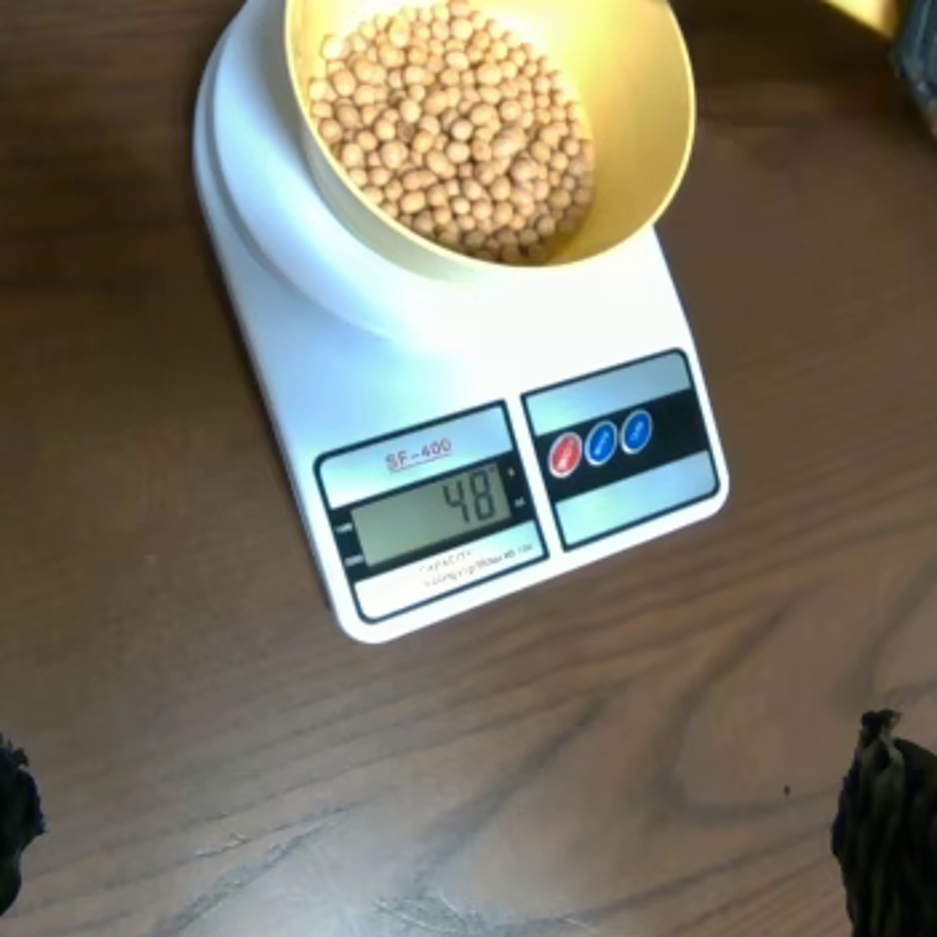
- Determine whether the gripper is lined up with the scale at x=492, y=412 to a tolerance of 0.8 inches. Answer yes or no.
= No
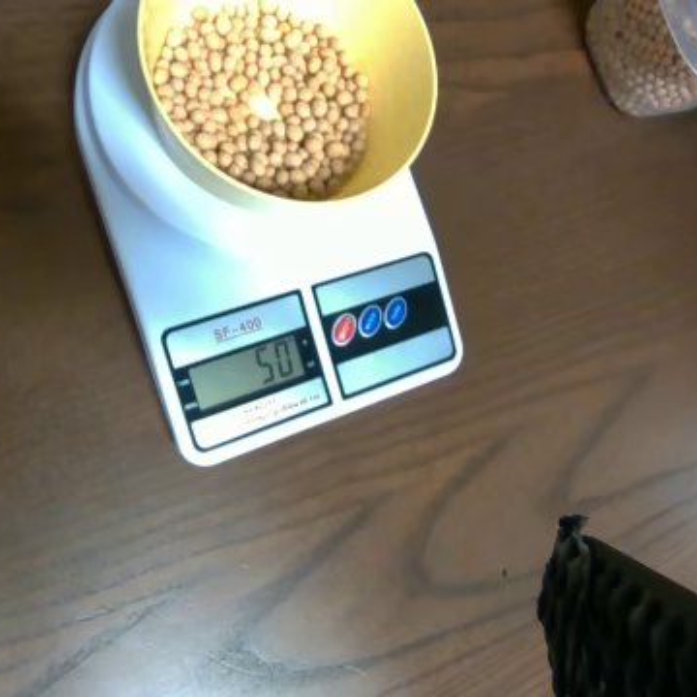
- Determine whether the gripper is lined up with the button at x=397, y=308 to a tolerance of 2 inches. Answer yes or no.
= No
